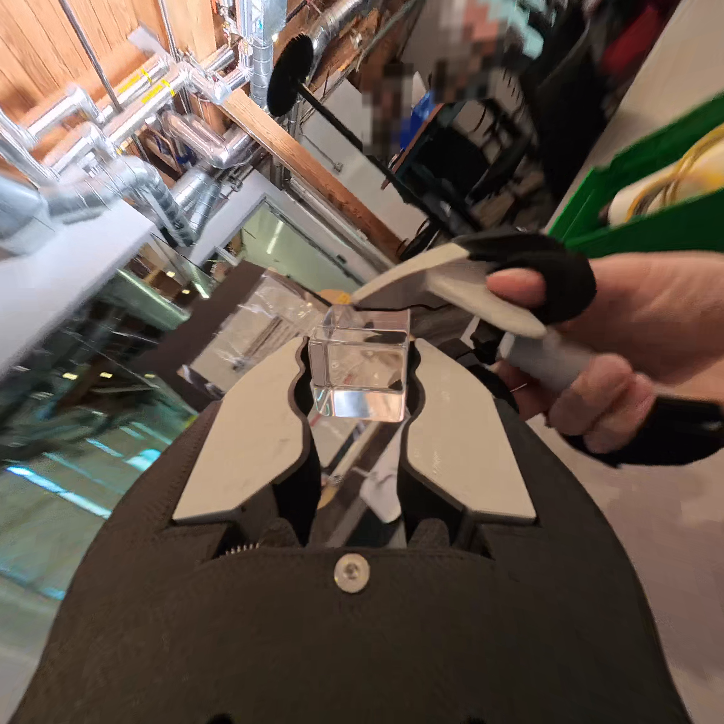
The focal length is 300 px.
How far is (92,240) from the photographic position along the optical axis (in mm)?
2295

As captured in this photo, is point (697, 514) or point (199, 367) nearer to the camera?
point (697, 514)

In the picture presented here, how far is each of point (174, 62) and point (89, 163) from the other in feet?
3.46

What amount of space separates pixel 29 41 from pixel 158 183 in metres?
0.94

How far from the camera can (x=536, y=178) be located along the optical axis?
3.17m

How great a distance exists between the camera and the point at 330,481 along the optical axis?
1.533ft

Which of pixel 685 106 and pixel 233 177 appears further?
pixel 233 177

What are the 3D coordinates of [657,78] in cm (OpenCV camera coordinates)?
(84.1, -80.8, 86.5)

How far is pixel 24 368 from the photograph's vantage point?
8.942 feet

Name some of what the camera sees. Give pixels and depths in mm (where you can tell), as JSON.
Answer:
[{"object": "clear cube", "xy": [360, 368]}, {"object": "green bin", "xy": [627, 235], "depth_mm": 380}]

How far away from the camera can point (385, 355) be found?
11.7cm

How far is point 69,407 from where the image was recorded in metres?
4.50

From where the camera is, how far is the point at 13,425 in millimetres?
3212

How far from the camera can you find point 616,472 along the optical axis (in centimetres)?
30.4

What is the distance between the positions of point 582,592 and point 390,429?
44.04 inches

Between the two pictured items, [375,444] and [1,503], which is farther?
[1,503]

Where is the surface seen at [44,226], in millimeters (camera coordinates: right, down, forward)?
(-2178, -933, 2085)

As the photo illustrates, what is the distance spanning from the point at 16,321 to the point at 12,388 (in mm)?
1096
